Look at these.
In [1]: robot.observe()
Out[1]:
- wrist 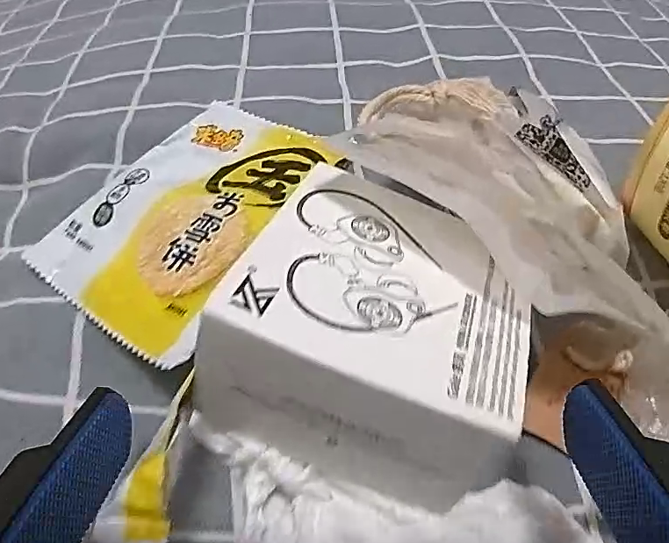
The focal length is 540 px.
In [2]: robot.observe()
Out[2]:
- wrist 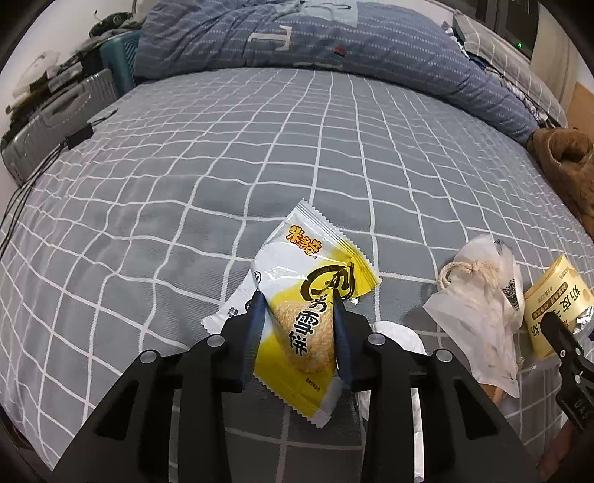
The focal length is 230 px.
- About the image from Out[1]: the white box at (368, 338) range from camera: 10.9 cm
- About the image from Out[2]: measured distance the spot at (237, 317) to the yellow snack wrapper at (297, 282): 4.1 cm
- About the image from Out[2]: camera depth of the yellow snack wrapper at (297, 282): 12.3 cm
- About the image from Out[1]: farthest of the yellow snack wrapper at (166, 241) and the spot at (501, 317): The yellow snack wrapper at (166, 241)
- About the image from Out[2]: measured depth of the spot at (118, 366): 9.3 cm
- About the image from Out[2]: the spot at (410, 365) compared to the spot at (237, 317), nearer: The spot at (410, 365)
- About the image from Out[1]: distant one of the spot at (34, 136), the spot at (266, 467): The spot at (34, 136)
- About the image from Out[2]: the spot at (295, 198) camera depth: 17.8 cm
